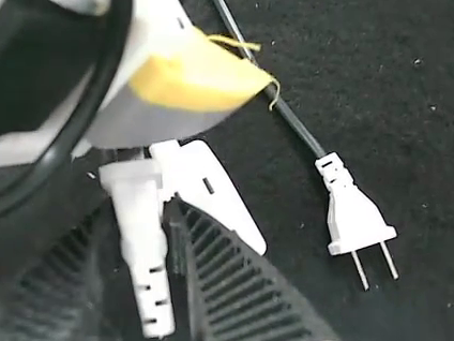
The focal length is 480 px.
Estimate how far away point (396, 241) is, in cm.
19.7
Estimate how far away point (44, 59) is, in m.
0.08
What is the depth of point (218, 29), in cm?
21.9
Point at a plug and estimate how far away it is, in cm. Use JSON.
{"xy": [356, 223], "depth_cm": 18.8}
